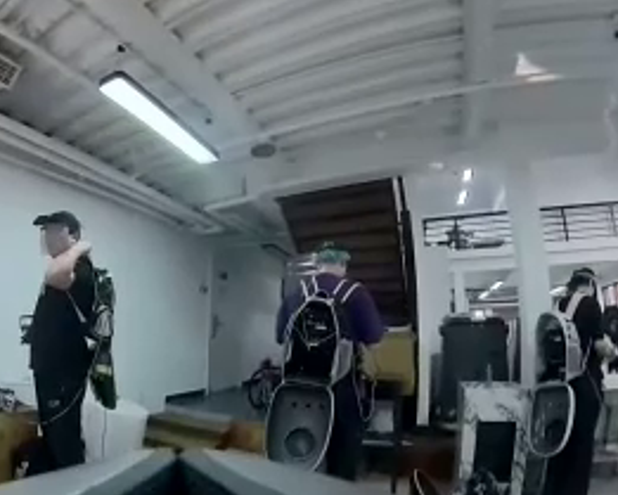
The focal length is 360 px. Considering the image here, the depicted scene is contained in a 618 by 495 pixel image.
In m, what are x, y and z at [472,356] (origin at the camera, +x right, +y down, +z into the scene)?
(1.472, 0.918, 3.174)

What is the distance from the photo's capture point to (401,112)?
10.109 ft

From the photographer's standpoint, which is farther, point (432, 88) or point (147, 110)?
point (432, 88)

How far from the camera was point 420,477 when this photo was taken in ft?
6.787

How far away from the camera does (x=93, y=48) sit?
185.3 centimetres

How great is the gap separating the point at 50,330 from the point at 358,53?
258.1cm

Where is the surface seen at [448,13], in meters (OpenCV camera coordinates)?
(0.924, -1.386, 2.056)

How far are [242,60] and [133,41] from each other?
75.9cm

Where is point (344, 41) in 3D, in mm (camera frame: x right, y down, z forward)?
(290, -1310, 2230)

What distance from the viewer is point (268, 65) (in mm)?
2359

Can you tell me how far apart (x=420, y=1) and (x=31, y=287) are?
11.560 feet

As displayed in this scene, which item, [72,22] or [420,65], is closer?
[72,22]

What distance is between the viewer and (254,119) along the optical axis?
2.964m

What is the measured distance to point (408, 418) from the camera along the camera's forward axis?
3193 mm

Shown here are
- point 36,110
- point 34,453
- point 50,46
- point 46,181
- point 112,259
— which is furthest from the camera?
point 112,259

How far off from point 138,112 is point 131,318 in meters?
2.361

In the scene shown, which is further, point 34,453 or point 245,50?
point 245,50

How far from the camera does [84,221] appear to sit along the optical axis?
2.997 metres

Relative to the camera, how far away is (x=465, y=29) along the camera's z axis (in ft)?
7.035

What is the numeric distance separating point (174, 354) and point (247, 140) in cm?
281.5

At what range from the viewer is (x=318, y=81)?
2595 millimetres

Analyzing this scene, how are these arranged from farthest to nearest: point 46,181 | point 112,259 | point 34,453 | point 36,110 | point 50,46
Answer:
1. point 112,259
2. point 46,181
3. point 36,110
4. point 50,46
5. point 34,453

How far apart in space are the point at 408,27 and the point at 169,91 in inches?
66.52
